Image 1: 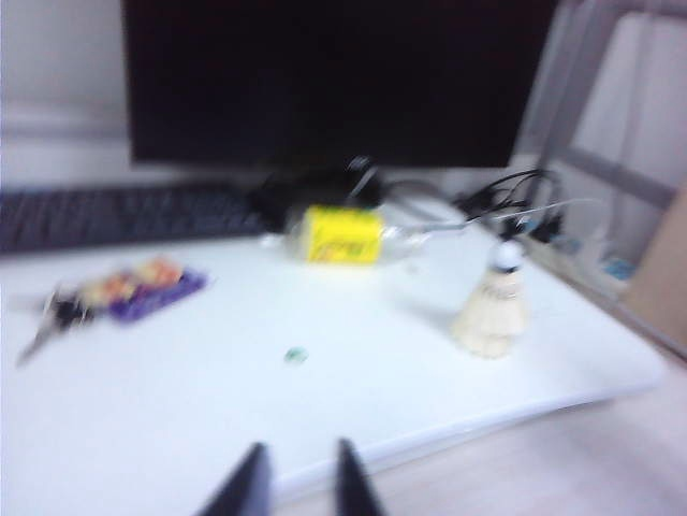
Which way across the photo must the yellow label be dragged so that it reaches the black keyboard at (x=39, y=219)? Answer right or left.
Left.

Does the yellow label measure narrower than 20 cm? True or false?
True.

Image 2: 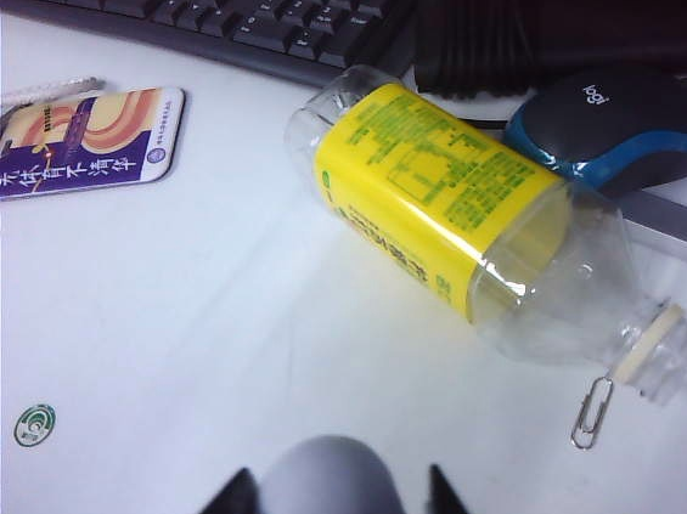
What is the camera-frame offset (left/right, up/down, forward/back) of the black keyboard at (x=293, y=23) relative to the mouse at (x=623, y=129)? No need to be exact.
Left: 14 cm; up: 8 cm; forward: 9 cm.

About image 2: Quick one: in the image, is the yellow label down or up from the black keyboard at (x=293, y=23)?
Down.

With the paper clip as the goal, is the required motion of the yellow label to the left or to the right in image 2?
Right.

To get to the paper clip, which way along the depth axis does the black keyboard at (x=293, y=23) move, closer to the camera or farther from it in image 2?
Closer.

